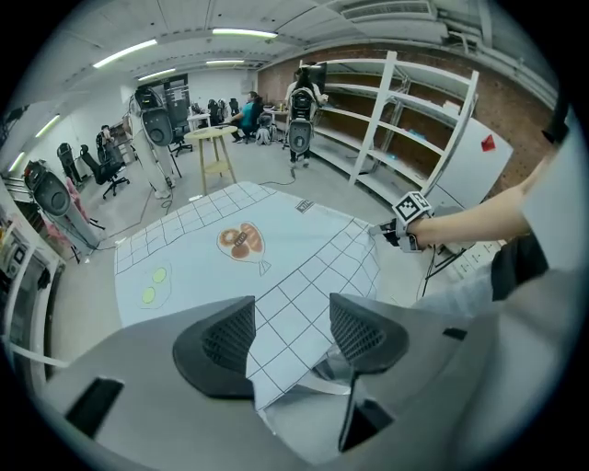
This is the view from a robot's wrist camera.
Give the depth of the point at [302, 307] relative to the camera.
Its depth is about 29.0 cm.
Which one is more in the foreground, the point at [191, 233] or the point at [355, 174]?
Going with the point at [191, 233].
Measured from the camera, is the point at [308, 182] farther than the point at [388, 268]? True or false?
true
